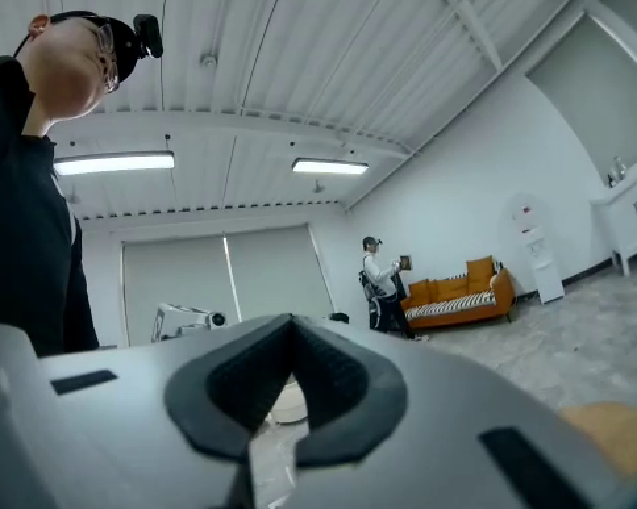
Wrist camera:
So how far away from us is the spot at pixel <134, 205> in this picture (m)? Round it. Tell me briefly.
It's 2.1 m away.
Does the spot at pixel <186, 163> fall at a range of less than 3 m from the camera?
Yes.
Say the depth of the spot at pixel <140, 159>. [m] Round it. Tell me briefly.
The camera is 1.1 m from the spot at pixel <140, 159>.
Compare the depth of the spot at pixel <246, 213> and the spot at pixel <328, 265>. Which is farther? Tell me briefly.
The spot at pixel <328, 265> lies farther out.
